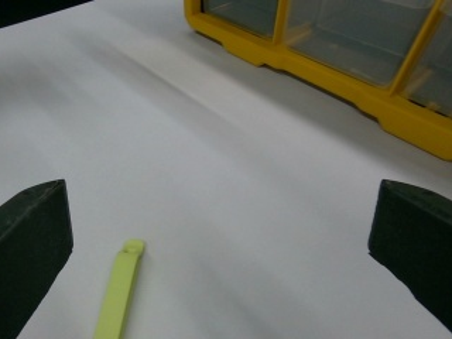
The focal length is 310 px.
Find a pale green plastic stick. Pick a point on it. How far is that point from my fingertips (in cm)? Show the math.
Where the fingertips would meet: pixel (215, 187), depth ≈ 11.2 cm
Pale green plastic stick: pixel (125, 271), depth ≈ 17.6 cm
Ahead = object depth − fingertip depth = 17.6 − 11.2 = 6.4 cm
Right of the fingertips ≈ -4.7 cm
Down from the fingertips ≈ 5.2 cm
Straight-line distance = √(ahead² + right² + down²) = √(6.4² + (-4.7)² + 5.2²) = 9.5 cm
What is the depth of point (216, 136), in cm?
26.1
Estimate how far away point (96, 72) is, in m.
0.341
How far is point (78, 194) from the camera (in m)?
0.226
